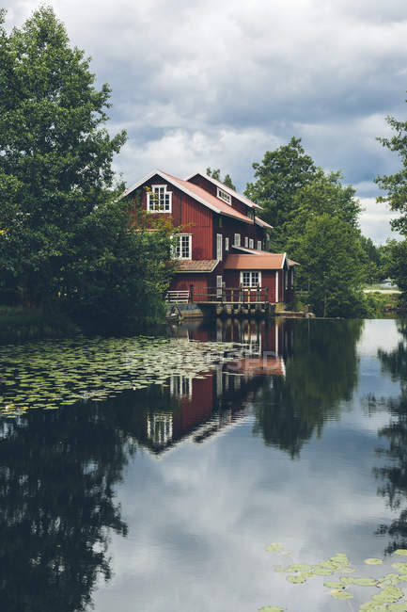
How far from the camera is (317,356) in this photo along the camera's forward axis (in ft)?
71.7

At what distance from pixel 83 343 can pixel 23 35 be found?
16.1 m

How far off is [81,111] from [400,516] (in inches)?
998

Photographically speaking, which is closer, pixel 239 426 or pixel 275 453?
pixel 275 453

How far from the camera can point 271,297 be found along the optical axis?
57.1 meters

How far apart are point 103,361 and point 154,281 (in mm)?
19011

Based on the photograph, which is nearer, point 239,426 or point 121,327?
point 239,426

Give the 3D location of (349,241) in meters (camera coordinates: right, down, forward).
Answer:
(17.16, -7.58, 70.88)

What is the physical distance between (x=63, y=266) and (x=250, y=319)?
868 inches

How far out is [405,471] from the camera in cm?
810

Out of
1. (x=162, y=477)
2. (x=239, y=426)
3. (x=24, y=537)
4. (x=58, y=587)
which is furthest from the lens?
(x=239, y=426)

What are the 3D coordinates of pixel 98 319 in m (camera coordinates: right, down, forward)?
(-5.68, 0.74, 32.47)

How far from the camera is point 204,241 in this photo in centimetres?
5406

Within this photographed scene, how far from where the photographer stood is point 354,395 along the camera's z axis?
13.8 metres

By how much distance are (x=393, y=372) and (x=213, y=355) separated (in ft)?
20.1

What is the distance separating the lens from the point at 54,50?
95.6ft

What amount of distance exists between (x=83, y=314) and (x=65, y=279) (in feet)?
11.9

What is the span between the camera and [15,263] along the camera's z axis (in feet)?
86.0

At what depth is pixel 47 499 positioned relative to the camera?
689 cm

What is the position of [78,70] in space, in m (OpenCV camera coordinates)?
(-6.16, -11.60, 29.66)

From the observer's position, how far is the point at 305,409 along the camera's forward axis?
1216 cm

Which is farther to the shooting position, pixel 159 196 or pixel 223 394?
pixel 159 196

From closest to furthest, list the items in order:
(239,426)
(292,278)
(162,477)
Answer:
1. (162,477)
2. (239,426)
3. (292,278)
